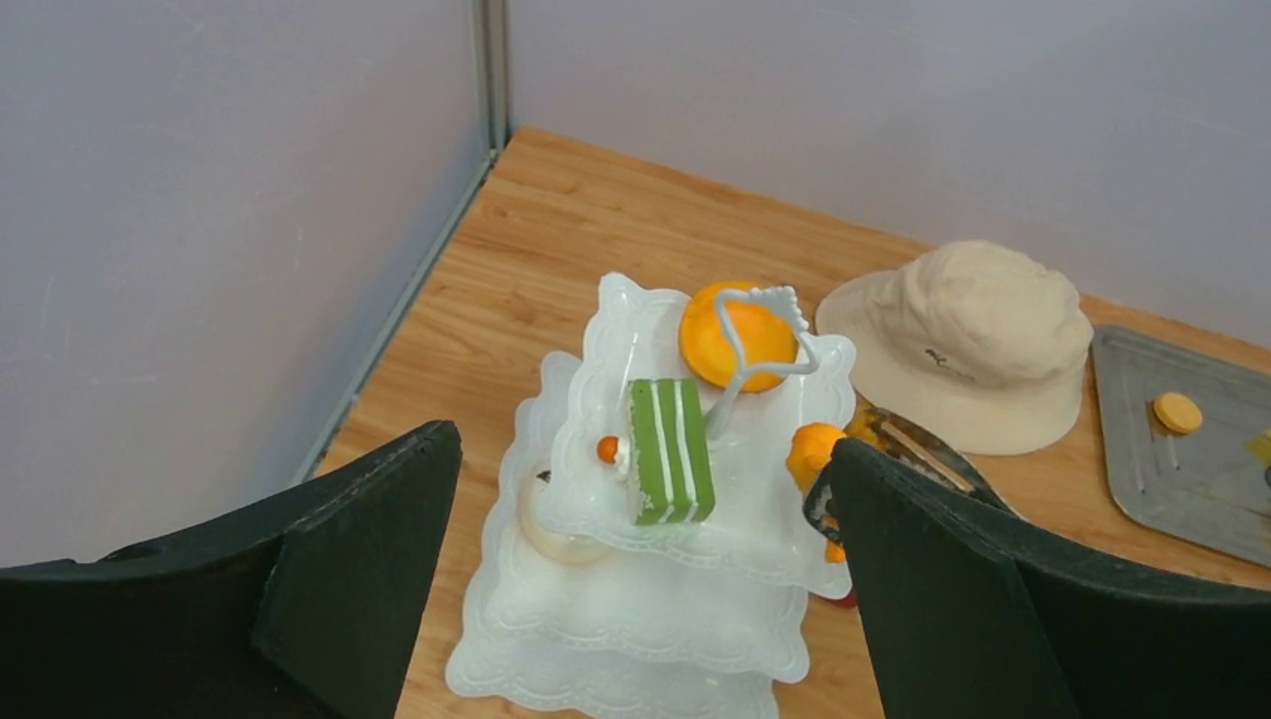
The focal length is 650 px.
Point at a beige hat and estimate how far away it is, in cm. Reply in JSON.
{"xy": [968, 330], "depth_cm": 59.2}
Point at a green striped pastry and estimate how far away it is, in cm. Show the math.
Location: (669, 483)
Edge pixels: (671, 379), (671, 522)
Size in the image = 522 − 379 = 143 px
Actual size ≈ 6.6 cm
Distance = focal length × actual size ÷ size in the image = 650 × 6.6 ÷ 143 = 30.0 cm
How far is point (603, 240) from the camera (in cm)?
72.7
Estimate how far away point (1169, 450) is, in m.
0.688
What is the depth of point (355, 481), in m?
0.104
